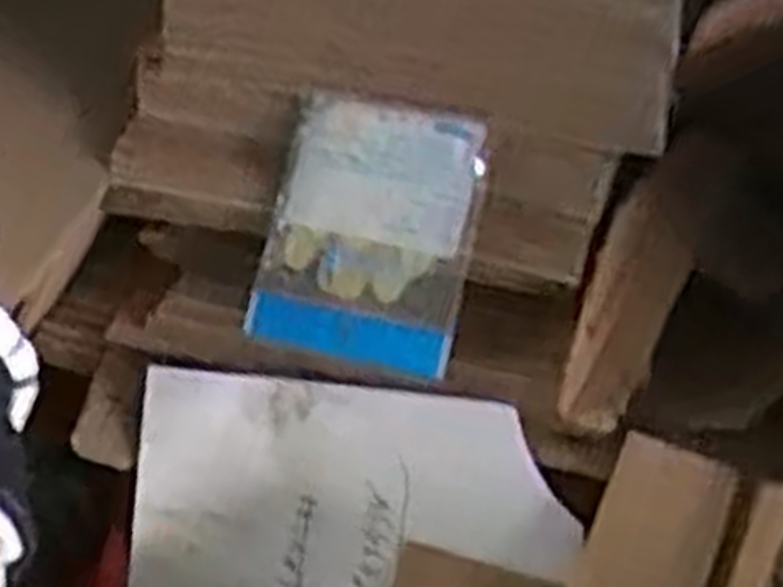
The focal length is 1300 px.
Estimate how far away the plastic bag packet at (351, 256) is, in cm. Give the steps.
Endpoints: (396, 105), (339, 363)
Physical size: about 18.0 cm
Size in the image = sqrt((396 - 339)^2 + (363 - 105)^2) = 264 px
Depth = focal length * physical size / size in the image = 1300 * 18.0 / 264 = 88.6 cm
